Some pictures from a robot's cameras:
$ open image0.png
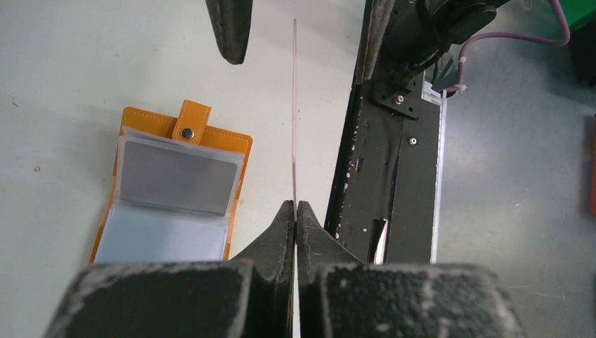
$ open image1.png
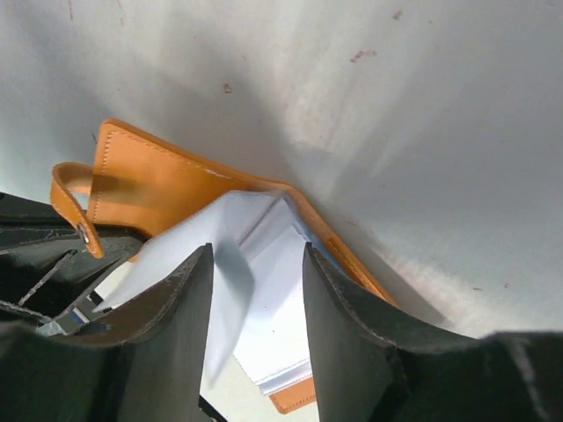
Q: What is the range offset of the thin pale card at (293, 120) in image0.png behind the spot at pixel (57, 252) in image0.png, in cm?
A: 10.0
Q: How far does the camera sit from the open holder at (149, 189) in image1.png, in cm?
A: 15.8
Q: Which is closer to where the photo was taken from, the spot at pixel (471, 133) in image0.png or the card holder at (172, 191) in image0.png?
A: card holder at (172, 191) in image0.png
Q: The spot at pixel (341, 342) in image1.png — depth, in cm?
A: 8.2
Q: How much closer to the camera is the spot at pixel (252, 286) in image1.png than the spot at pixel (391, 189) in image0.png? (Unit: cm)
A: 17.7
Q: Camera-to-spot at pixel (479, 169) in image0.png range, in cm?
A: 40.3
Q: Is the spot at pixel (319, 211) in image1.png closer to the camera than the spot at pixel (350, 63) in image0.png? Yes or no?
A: yes
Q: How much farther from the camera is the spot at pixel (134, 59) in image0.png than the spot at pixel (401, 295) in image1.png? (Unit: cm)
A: 12.9
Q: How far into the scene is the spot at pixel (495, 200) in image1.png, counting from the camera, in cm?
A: 11.8
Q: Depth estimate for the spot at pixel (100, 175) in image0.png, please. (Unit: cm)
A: 24.8
